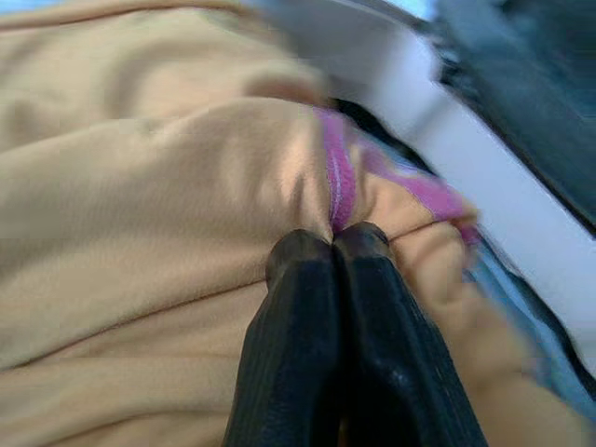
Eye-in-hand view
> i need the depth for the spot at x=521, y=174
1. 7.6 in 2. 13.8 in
2
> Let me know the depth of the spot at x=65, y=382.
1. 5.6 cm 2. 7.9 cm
2
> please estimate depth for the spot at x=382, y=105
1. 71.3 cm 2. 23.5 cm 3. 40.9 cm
3
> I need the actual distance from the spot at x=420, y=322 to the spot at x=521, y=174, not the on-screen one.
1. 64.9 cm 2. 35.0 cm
2
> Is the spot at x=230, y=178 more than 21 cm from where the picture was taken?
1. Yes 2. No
2
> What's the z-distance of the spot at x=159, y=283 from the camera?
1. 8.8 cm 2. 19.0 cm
1
